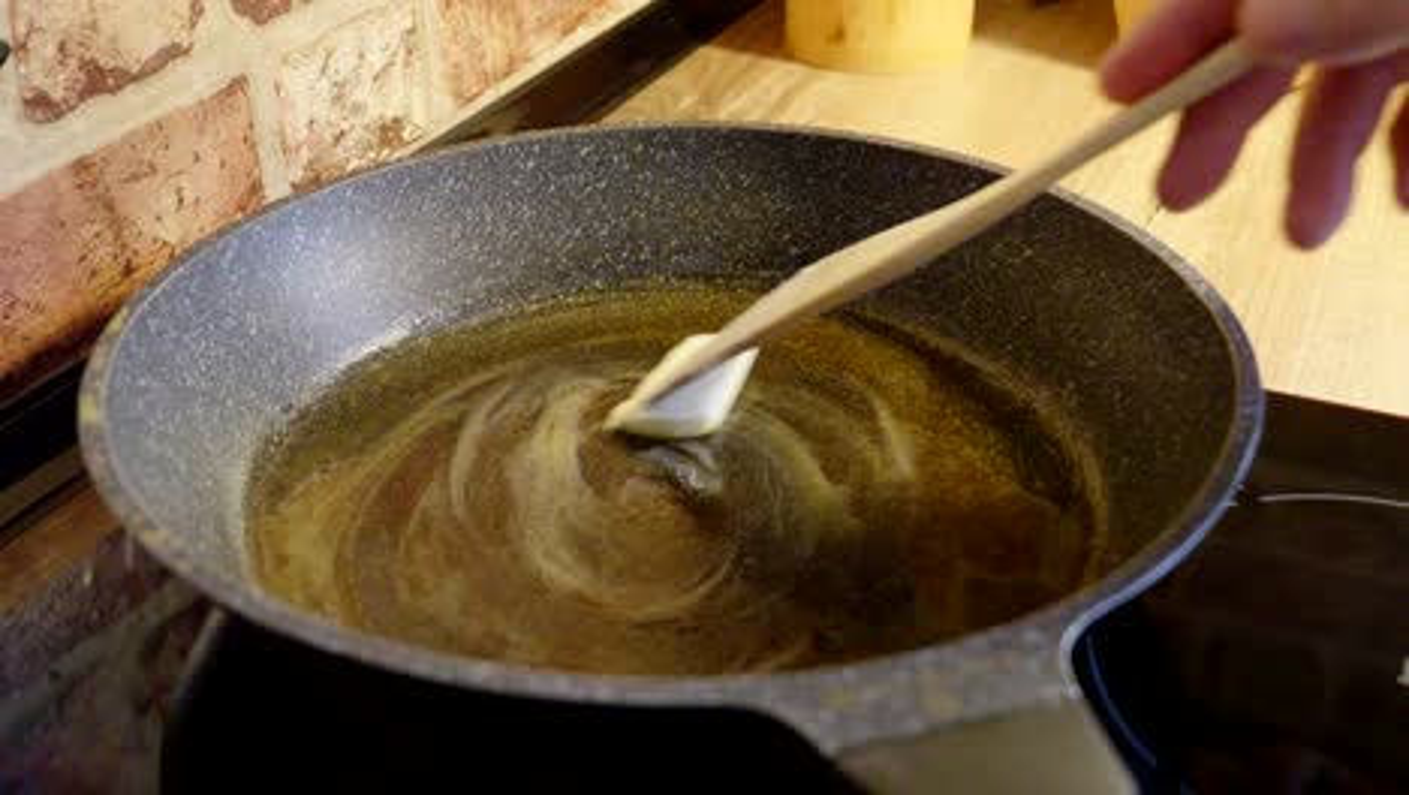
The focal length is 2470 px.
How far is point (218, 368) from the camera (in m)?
0.71
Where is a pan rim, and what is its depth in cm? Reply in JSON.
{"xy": [730, 691], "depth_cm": 53.6}
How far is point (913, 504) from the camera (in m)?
0.70
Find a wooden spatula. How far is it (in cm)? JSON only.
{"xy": [877, 269], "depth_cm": 66.5}
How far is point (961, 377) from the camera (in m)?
0.77
